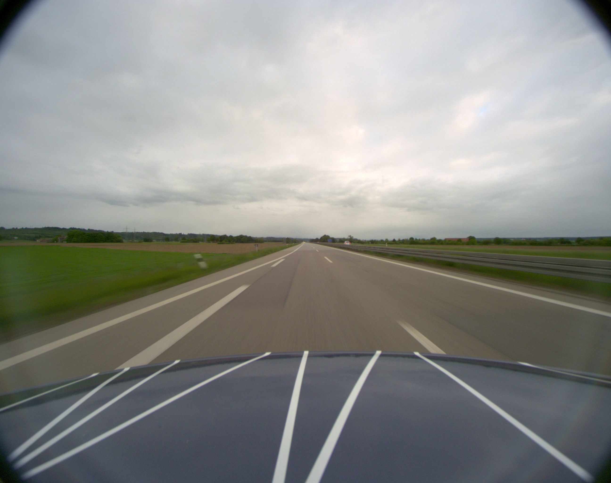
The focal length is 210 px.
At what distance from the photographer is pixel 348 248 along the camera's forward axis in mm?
37913

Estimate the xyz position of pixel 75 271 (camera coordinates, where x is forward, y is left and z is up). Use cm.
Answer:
(2075, 2233, -266)

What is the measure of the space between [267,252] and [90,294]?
75.9 feet

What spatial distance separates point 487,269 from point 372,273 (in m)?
4.47

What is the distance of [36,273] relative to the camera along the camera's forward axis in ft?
63.7

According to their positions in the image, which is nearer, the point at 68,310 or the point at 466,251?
the point at 68,310

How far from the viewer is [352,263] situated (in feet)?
49.4

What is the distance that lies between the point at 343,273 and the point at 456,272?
17.8 feet

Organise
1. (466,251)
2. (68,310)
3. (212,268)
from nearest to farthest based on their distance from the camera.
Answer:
(68,310), (212,268), (466,251)

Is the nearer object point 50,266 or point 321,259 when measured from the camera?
point 321,259

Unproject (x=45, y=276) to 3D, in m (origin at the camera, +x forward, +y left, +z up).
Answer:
(17.70, 21.57, -2.73)

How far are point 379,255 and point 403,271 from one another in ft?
33.9

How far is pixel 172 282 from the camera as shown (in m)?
8.86

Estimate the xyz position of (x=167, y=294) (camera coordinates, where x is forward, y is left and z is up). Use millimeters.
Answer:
(7306, 4752, -1735)

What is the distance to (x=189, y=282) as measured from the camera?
939 cm

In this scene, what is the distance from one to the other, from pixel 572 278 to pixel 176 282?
13.2 meters

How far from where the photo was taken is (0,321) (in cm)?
411

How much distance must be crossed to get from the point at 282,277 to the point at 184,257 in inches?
1311

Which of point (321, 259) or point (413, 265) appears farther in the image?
point (321, 259)

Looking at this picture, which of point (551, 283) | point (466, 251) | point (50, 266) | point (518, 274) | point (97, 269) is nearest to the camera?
point (551, 283)

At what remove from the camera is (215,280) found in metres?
10.0

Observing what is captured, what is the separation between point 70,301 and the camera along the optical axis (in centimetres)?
551

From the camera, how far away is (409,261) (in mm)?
15301
